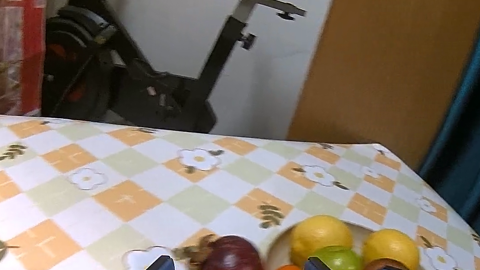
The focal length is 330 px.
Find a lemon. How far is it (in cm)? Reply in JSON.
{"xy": [316, 232], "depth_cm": 29.3}
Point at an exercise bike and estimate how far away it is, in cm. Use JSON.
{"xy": [84, 83], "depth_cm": 108.5}
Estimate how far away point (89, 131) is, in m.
0.44
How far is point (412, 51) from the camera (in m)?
0.57
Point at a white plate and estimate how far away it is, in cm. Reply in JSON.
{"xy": [277, 254], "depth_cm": 30.7}
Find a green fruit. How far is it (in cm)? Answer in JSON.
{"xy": [338, 258], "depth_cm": 24.2}
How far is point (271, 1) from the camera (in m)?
0.87
